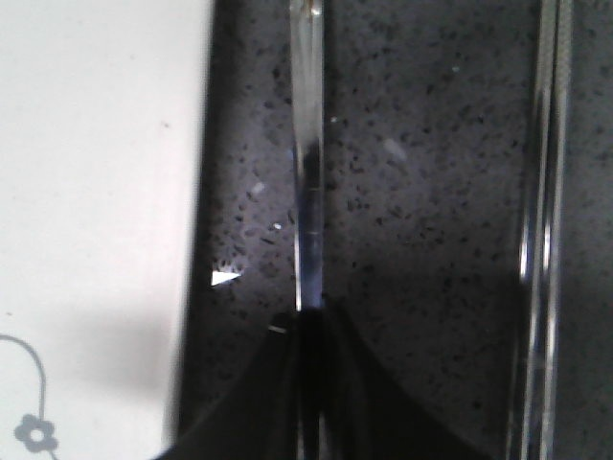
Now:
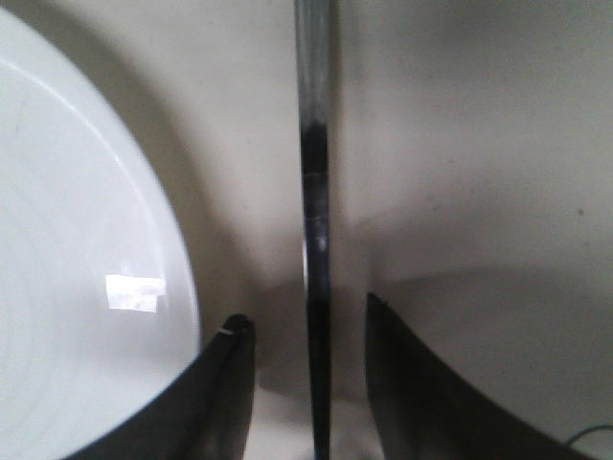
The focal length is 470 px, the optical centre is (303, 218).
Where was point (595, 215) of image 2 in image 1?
out of view
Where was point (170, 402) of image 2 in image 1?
on the gripper
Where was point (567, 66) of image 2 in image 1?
out of view
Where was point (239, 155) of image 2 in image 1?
out of view
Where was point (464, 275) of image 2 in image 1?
out of view
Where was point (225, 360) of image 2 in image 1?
on the gripper
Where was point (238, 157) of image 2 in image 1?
out of view
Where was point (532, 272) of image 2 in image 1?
out of view
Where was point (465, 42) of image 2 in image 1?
out of view
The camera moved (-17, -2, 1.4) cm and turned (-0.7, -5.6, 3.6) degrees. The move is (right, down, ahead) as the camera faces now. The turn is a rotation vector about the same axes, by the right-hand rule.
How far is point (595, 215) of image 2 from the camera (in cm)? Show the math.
In image 1: out of view, so can't triangulate
Estimated depth ≈ 12.1 cm
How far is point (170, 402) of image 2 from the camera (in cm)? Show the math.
In image 1: it moves with the camera, so can't triangulate
Estimated depth ≈ 7.7 cm
